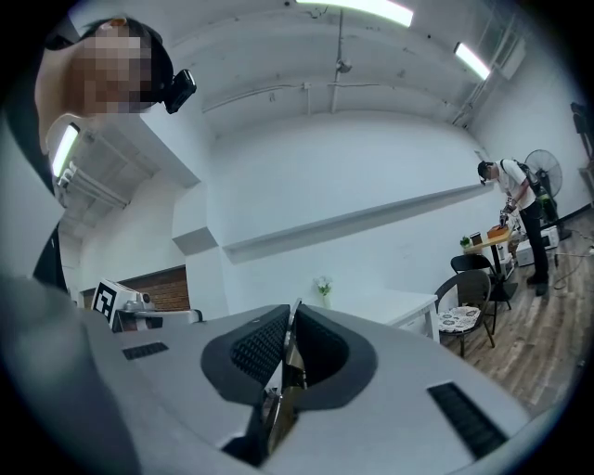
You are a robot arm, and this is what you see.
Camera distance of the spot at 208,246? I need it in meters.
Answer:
1.145
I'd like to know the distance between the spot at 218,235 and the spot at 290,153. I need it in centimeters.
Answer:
115.8
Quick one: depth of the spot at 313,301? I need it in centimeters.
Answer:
115.0
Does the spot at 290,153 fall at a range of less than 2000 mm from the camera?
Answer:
Yep
